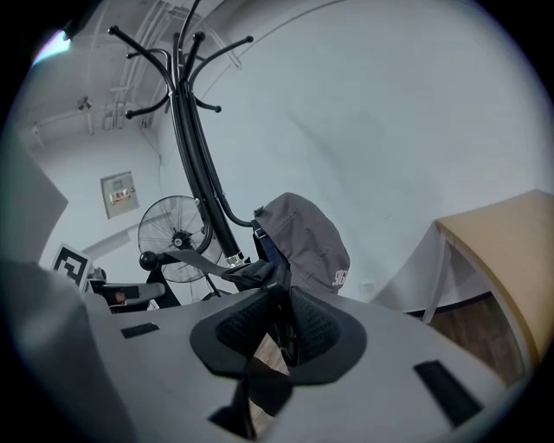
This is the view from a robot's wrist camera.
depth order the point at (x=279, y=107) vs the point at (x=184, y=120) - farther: point at (x=279, y=107)
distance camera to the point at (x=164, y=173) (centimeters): 169
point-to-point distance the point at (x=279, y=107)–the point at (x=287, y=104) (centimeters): 5
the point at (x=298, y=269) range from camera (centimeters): 21
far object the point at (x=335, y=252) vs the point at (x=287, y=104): point at (x=287, y=104)
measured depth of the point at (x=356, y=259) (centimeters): 65
